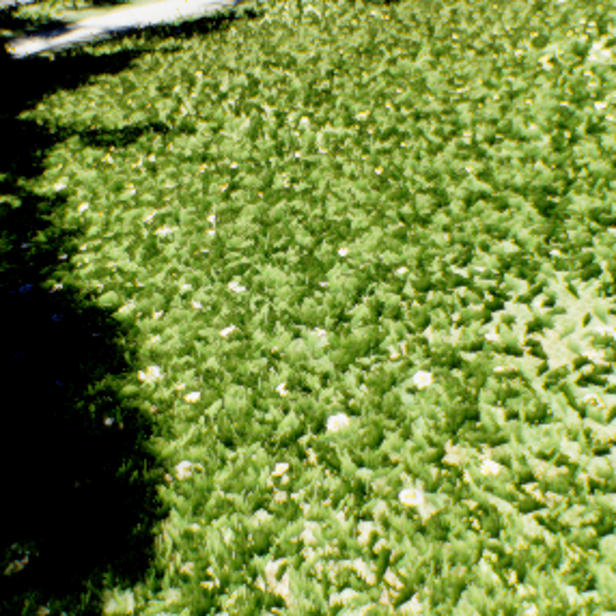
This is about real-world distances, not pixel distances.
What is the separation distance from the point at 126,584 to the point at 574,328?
2.11m

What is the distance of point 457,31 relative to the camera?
744cm

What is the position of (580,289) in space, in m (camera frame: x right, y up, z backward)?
(1.28, 0.09, -3.36)

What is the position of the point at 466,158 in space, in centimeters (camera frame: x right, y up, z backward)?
(103, 99, -460)

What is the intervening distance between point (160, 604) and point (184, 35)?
9.01 metres

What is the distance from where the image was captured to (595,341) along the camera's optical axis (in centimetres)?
300

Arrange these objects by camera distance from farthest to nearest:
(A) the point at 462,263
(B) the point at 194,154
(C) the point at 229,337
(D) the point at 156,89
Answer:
(D) the point at 156,89
(B) the point at 194,154
(A) the point at 462,263
(C) the point at 229,337

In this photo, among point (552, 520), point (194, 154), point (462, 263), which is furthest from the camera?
point (194, 154)

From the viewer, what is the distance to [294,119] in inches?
232

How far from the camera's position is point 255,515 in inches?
95.5

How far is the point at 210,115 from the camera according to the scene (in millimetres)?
6329

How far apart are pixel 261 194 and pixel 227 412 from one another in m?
2.11

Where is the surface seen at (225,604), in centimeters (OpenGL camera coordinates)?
(-27, -93, -217)

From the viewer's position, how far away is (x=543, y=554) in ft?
7.02

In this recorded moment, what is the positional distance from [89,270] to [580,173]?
301 centimetres

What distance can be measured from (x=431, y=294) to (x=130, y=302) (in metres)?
1.64

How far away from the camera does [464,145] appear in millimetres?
4861

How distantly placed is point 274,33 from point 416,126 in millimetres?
4725

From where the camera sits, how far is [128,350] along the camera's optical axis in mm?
3315

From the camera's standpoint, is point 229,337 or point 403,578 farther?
point 229,337

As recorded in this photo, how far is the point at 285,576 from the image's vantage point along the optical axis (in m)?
2.30

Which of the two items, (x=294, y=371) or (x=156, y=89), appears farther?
(x=156, y=89)

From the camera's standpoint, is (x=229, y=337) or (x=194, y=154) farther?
(x=194, y=154)
